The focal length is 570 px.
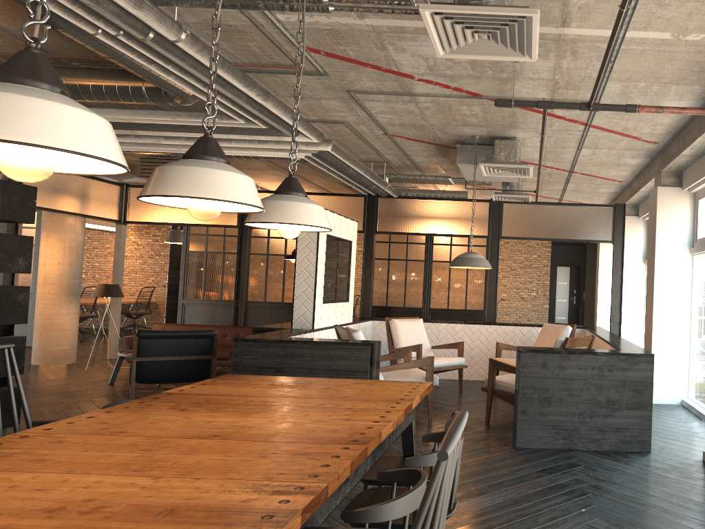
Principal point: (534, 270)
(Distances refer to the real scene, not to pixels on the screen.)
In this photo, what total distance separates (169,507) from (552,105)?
12.3ft

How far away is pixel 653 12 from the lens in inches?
142

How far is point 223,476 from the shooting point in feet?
5.06

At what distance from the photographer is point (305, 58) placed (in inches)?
180

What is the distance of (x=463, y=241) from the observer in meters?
10.1

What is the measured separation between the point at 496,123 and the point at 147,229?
1169 centimetres

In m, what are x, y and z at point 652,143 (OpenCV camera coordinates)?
(1.38, -1.49, 6.73)

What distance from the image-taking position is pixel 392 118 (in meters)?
6.15

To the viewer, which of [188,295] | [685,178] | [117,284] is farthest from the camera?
[188,295]

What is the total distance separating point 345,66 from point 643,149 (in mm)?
3718

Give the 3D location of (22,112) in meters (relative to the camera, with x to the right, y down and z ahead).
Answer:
(-0.97, -0.30, 1.08)

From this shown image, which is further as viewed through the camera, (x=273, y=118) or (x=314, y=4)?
(x=273, y=118)

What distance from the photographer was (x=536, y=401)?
4814 millimetres

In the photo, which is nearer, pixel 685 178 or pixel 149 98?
pixel 149 98

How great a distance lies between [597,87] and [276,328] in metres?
4.15

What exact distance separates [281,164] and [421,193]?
221cm

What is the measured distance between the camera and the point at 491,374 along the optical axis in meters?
5.59

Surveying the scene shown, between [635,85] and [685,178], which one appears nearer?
[635,85]

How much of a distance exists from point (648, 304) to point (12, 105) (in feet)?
22.1

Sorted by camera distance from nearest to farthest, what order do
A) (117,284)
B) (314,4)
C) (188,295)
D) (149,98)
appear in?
(314,4) < (149,98) < (117,284) < (188,295)

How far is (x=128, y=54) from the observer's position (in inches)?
144

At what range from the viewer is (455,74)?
4782 mm

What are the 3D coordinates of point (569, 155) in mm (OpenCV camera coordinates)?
(459, -1499, 7470)
